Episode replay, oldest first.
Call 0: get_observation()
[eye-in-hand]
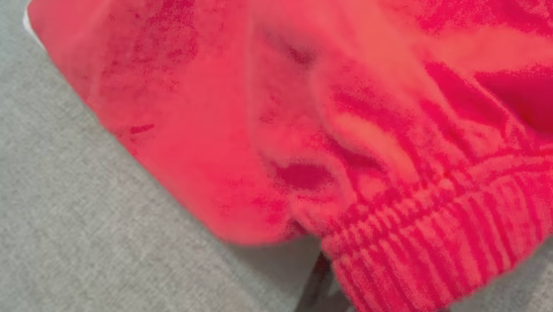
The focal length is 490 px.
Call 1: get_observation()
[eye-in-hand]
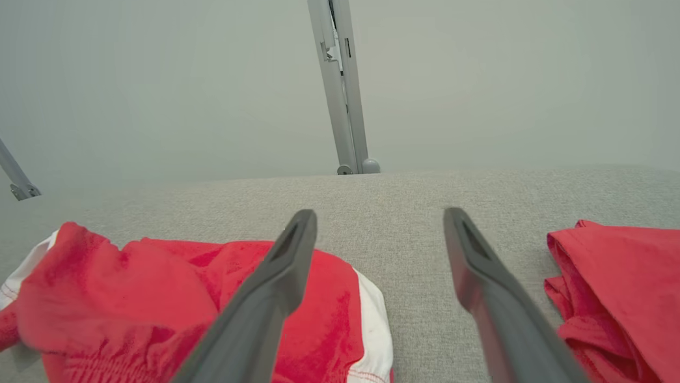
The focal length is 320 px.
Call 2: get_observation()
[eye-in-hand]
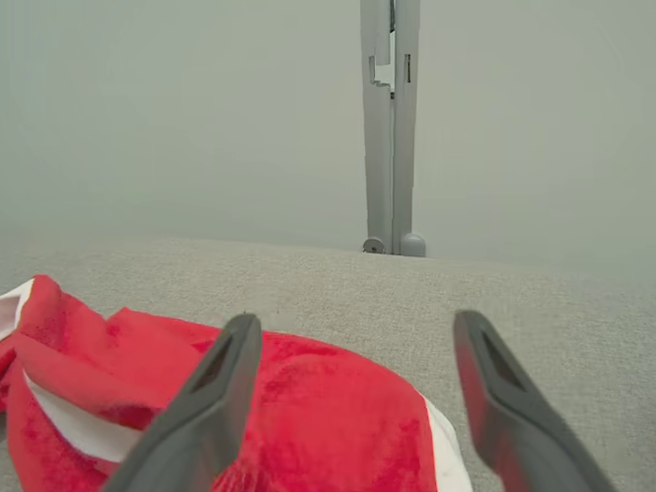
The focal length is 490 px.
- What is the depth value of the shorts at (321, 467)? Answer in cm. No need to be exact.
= 22
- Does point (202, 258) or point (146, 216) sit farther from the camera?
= point (146, 216)
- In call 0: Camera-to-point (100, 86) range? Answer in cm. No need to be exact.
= 17
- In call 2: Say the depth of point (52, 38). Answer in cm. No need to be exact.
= 79
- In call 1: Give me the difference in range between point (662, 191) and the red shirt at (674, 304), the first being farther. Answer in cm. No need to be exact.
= 15
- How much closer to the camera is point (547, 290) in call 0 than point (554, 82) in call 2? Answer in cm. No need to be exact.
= 51
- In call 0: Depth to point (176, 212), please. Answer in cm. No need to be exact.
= 16
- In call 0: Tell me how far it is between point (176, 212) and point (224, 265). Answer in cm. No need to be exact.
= 3
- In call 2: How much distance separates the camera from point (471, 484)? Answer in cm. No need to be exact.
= 21
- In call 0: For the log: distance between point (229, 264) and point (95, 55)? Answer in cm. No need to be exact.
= 9
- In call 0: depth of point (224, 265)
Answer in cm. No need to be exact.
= 14
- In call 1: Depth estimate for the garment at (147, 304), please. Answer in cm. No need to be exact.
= 21
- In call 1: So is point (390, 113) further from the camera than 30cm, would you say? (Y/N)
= Y
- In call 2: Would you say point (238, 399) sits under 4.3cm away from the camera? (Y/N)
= N
